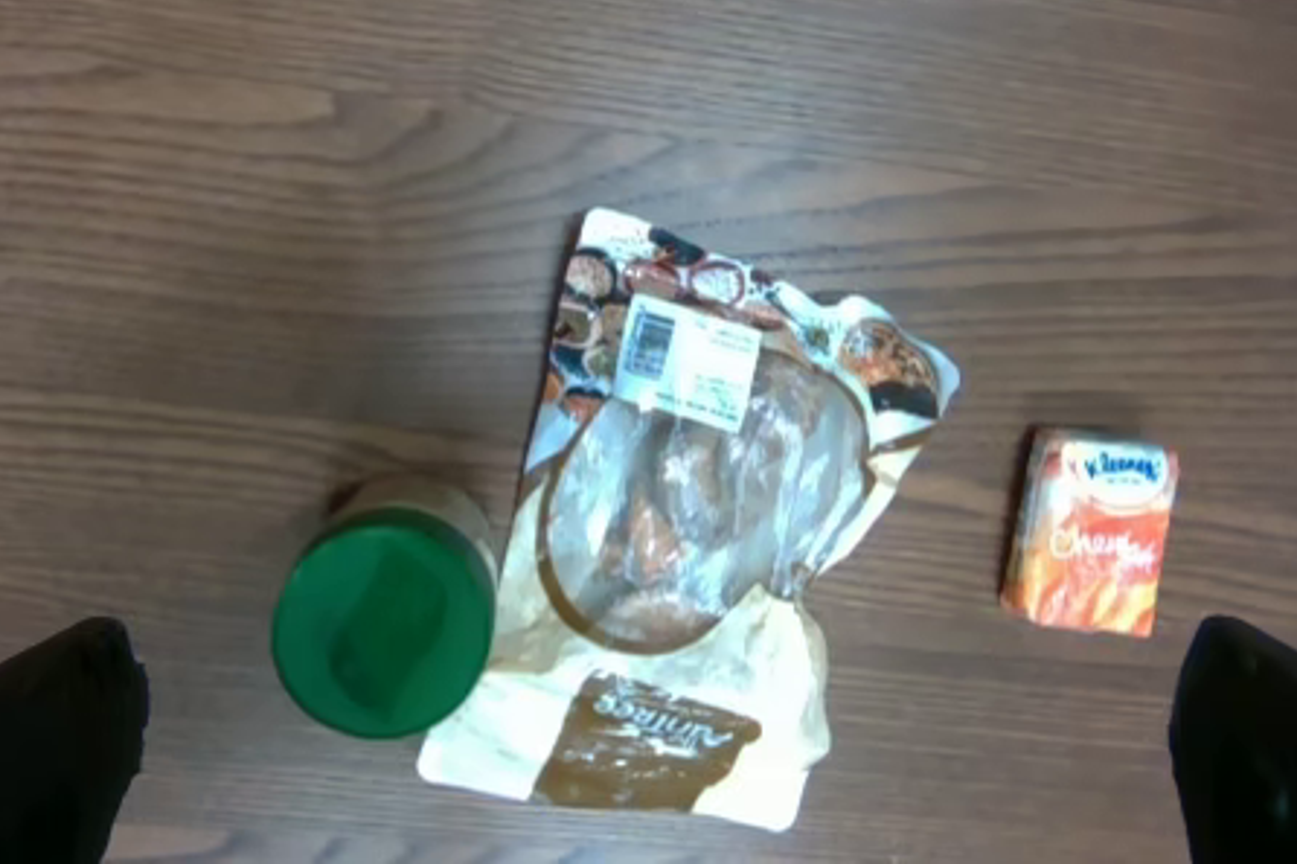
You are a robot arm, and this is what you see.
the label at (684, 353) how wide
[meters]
About 0.049 m.
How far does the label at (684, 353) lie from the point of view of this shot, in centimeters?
About 34.0 cm.
